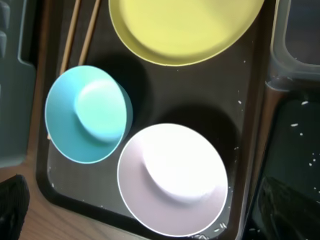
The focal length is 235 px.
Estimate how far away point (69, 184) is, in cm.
35.2
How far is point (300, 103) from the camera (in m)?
0.239
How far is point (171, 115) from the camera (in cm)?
29.2
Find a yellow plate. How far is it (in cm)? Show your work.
Location: (179, 19)
Edges: (112, 24), (251, 24)
Apparent size = 251 - 112 = 139 px
Physical size ≈ 16.3 cm
Distance from the camera = focal length × physical size / apparent size = 235 × 16.3 / 139 = 27.6 cm
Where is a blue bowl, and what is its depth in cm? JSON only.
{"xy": [88, 112], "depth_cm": 33.5}
